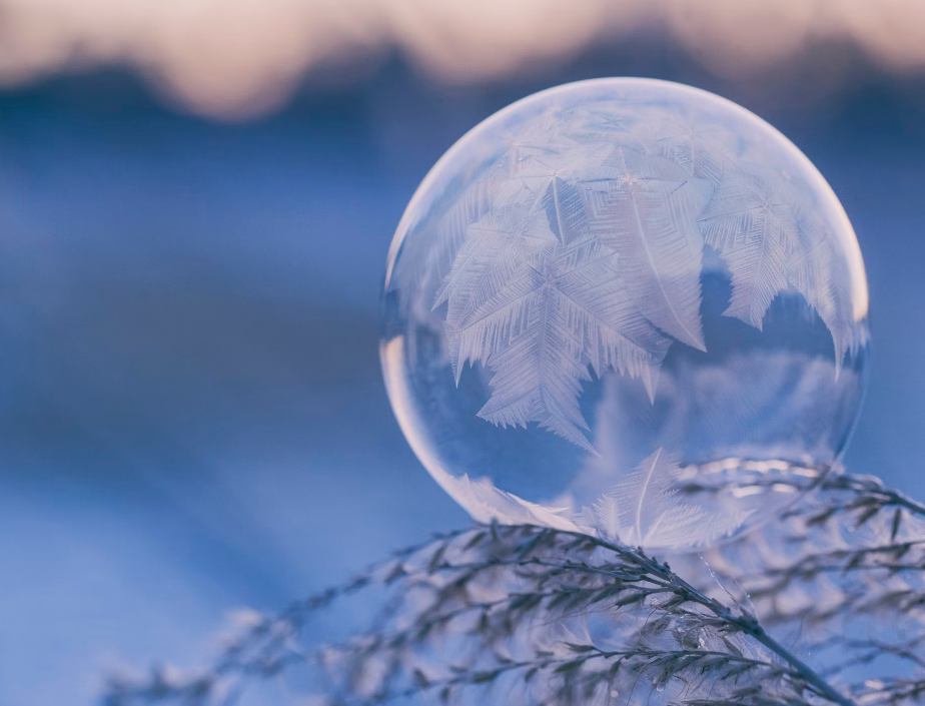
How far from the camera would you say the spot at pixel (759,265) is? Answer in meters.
0.128

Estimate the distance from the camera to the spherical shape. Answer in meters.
0.125

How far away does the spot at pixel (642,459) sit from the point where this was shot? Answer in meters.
0.128

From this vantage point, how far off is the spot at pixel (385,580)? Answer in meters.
0.138

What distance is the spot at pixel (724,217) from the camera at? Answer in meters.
0.128

